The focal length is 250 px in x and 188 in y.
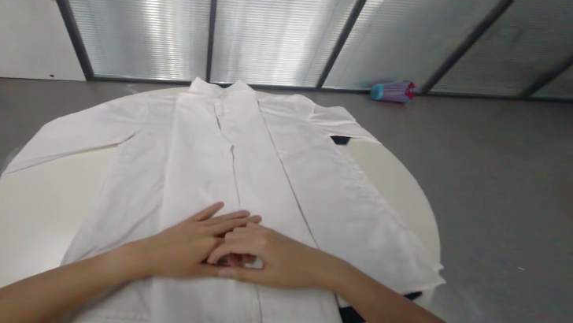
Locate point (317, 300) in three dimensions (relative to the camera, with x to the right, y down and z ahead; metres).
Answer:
(0.029, 0.211, 0.356)

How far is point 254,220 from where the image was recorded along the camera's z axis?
0.40 m

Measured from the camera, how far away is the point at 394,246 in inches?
18.28

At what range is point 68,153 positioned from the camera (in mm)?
416

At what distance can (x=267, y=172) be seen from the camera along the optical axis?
1.619ft

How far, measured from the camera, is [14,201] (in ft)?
1.08

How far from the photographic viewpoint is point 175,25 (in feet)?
13.28

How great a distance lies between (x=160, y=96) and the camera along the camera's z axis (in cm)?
61.3

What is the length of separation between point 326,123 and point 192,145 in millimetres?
359

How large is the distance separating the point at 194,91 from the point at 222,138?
0.25 m

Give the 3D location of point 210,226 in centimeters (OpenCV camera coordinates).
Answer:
(-10.5, 11.8, 35.4)

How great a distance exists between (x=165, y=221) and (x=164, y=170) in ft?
0.41

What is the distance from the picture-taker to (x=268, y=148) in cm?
55.2

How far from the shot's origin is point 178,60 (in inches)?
177.39

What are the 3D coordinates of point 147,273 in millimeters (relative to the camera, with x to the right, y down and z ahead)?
(-169, 182, 306)
